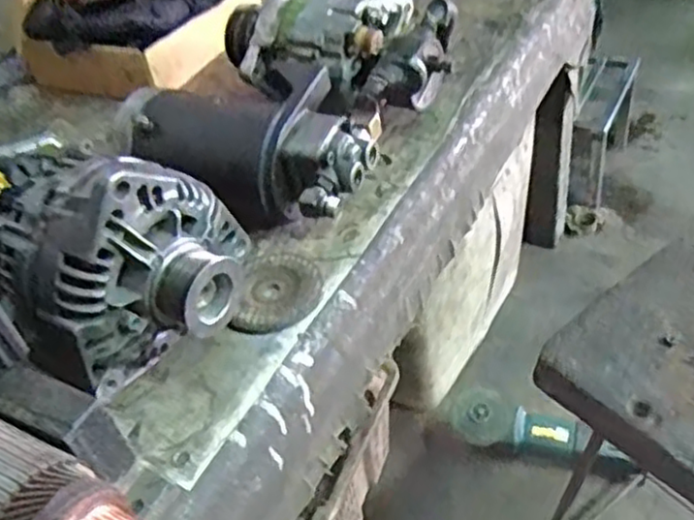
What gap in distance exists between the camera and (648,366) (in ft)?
2.042

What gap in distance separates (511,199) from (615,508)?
488 mm

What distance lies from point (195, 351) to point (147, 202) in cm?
14.3

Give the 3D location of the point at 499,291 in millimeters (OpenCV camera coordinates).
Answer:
(272, 57, 1258)

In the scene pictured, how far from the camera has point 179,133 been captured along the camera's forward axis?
693 mm

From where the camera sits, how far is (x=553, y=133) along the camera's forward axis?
121.5cm

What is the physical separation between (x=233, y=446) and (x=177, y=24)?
61.2 centimetres

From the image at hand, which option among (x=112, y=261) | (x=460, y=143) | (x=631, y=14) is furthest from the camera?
(x=631, y=14)

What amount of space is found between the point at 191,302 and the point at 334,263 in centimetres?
18.2

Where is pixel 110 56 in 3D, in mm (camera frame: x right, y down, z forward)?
(-296, -255, 915)

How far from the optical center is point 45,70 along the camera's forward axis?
3.447 ft

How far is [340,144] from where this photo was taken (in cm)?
64.2

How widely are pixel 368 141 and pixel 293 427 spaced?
0.872 ft

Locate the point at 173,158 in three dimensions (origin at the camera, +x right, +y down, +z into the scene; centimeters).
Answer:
(-16.6, -9.7, 69.7)

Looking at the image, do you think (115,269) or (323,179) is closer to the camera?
(115,269)

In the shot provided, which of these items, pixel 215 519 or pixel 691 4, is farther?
pixel 691 4

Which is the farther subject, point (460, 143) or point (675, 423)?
point (460, 143)

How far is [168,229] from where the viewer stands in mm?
544

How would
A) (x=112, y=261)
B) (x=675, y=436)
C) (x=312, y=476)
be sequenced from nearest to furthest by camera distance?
(x=112, y=261), (x=675, y=436), (x=312, y=476)

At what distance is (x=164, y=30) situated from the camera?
0.926 m

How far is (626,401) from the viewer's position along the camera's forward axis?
1.971 feet

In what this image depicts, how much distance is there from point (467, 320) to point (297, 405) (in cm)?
60.0

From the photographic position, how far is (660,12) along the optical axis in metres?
2.157
